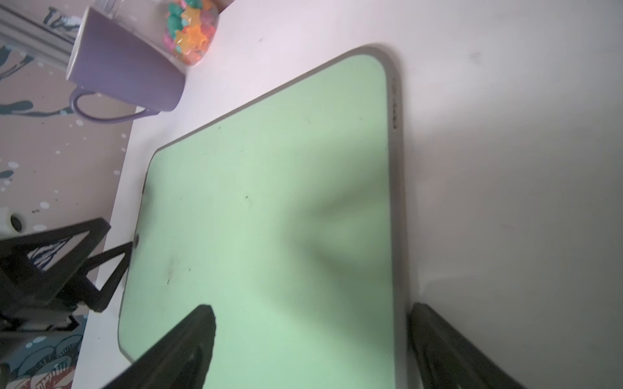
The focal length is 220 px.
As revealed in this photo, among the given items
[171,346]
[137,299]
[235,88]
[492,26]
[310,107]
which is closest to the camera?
[171,346]

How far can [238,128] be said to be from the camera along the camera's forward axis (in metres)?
0.19

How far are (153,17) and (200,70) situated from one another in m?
0.07

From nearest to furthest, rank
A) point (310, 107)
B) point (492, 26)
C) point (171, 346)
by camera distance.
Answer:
1. point (171, 346)
2. point (492, 26)
3. point (310, 107)

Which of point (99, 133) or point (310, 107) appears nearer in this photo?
point (310, 107)

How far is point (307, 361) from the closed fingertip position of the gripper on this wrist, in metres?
0.04

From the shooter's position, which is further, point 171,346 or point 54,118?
point 54,118

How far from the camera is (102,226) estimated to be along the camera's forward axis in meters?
0.25

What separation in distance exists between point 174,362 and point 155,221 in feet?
0.76

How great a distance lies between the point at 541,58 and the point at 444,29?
4.4 centimetres

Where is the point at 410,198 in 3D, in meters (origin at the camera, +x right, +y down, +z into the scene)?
(0.047, 0.002, 0.103)

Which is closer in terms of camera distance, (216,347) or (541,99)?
(541,99)

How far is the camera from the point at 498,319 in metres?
0.08

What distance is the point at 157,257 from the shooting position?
235 mm

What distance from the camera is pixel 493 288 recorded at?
8.1cm

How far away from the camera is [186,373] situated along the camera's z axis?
7.9 centimetres

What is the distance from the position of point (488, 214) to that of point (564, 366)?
1.87 inches

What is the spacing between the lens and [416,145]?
4.18 inches

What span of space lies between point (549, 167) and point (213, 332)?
148 mm

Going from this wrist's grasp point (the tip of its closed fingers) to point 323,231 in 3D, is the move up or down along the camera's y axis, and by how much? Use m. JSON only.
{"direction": "up", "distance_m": 0.031}

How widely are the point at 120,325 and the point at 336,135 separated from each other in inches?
12.89

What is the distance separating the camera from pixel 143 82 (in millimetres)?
266

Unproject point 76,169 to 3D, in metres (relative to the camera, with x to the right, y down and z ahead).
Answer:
(-0.457, -0.045, 0.425)

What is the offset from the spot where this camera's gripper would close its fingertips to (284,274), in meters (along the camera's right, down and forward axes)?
(-0.016, -0.005, 0.037)

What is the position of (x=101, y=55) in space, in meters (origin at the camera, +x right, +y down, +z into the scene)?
(-0.225, -0.138, 0.234)

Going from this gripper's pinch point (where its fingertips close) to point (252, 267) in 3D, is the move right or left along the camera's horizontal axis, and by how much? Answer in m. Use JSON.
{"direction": "left", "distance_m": 0.040}

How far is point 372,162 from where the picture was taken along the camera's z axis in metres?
0.11
